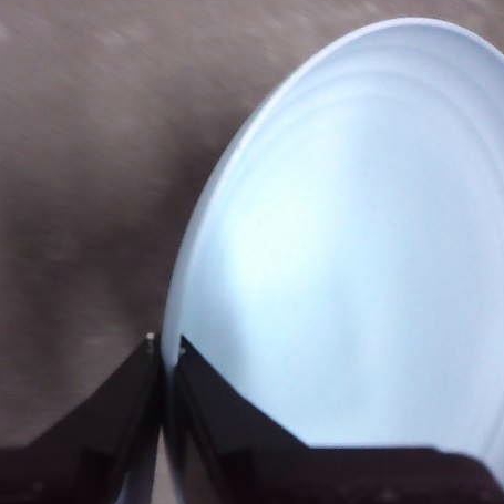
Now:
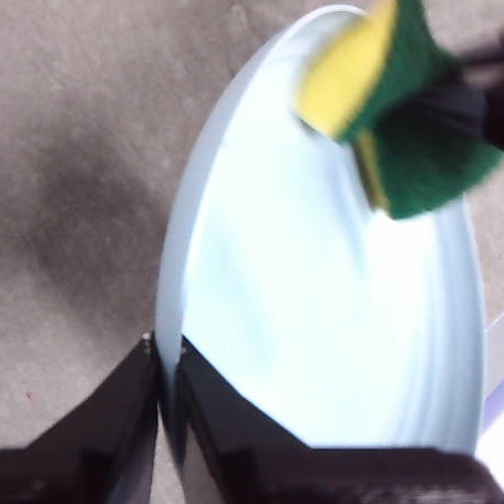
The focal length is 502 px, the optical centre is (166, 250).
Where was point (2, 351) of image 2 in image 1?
hidden
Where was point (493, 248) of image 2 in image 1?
out of view
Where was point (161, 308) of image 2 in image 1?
moved
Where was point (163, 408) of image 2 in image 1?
on the gripper
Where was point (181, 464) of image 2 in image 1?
on the gripper
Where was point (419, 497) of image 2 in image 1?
on the gripper
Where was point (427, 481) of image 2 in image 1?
on the gripper
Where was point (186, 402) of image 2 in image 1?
on the gripper
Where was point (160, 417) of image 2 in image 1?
on the gripper
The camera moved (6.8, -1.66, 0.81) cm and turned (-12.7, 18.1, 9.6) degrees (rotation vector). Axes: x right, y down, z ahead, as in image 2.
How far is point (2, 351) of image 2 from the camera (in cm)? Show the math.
In image 1: hidden, so can't triangulate
Estimated depth ≈ 25.5 cm
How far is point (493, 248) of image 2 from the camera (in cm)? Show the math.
In image 1: out of view, so can't triangulate
Estimated depth ≈ 42.0 cm
